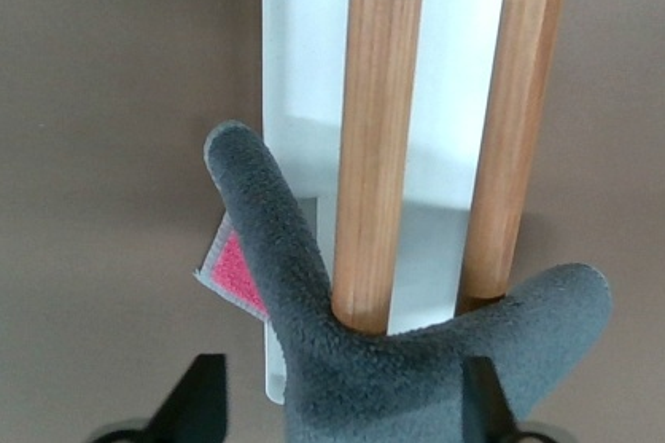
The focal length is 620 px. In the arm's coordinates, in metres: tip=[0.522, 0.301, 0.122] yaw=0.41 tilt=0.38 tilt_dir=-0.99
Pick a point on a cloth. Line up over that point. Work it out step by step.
Cloth: pixel (411, 383)
Going straight down, the gripper lands at: (345, 383)
Offset right in the image: about 0.017 m
Offset up in the image: about 0.009 m
Image right, in the arm's axes = (cos(yaw), sin(yaw)) = (cos(0.41), sin(0.41)) = (0.917, 0.399)
Image up, in the arm's axes = (-sin(yaw), cos(yaw)) = (-0.399, 0.917)
Move = offset right * image right + offset up * image up = 0.017 * (0.917, 0.399) + 0.009 * (-0.399, 0.917) = (0.012, 0.015) m
New position = tip + move = (0.522, 0.301) + (0.012, 0.015) = (0.534, 0.316) m
Length of the move = sqrt(0.012^2 + 0.015^2) = 0.019 m
Already lined up (within 0.02 m)? 0.019 < 0.02, so yes
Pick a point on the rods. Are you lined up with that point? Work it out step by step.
Rods: pixel (379, 144)
Going straight down, the gripper lands at: (345, 383)
Offset right in the image: about 0.011 m
Offset up in the image: about 0.073 m
Image right, in the arm's axes = (cos(yaw), sin(yaw)) = (cos(0.41), sin(0.41)) = (0.917, 0.399)
Image up, in the arm's axes = (-sin(yaw), cos(yaw)) = (-0.399, 0.917)
Move = offset right * image right + offset up * image up = 0.011 * (0.917, 0.399) + 0.073 * (-0.399, 0.917) = (-0.019, 0.071) m
New position = tip + move = (0.522, 0.301) + (-0.019, 0.071) = (0.503, 0.372) m
Length of the move = sqrt((-0.019)^2 + 0.071^2) = 0.073 m
Lined up (within 0.02 m)? 0.073 >= 0.02, so no
